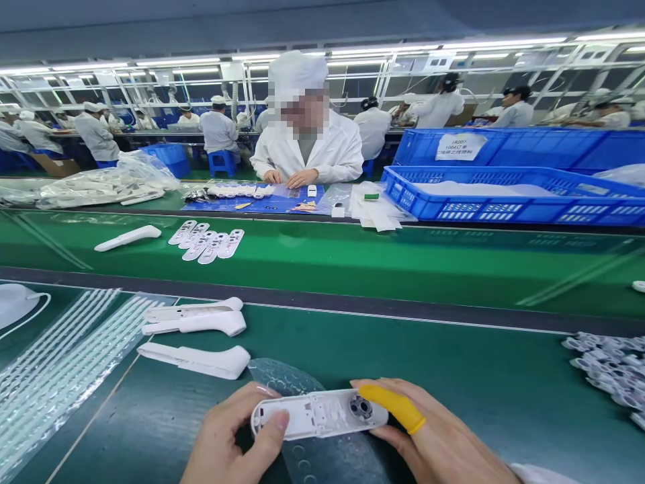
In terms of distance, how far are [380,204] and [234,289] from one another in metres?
0.571

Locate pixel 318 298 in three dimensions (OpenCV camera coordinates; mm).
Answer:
(-9, 124, 356)

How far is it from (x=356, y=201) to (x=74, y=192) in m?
0.938

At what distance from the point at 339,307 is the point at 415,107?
129.08 inches

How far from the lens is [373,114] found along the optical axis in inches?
99.51

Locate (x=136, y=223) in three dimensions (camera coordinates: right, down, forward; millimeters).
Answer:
(-756, -100, 712)

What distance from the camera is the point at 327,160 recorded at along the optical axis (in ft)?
2.989

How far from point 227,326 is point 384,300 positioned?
0.841 ft

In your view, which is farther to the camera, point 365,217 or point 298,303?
point 365,217

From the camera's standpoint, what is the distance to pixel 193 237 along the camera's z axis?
0.471m

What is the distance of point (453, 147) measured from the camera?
155.1 cm

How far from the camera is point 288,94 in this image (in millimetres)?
667

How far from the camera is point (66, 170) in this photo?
253.6 centimetres

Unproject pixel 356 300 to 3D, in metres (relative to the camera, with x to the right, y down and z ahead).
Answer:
(0.053, 0.128, 0.366)

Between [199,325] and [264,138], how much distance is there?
101.0 cm

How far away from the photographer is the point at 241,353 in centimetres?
24.6

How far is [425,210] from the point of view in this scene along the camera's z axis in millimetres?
626

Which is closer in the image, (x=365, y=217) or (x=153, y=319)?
(x=153, y=319)

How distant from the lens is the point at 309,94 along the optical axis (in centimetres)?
69.0

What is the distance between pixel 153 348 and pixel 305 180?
81.6cm
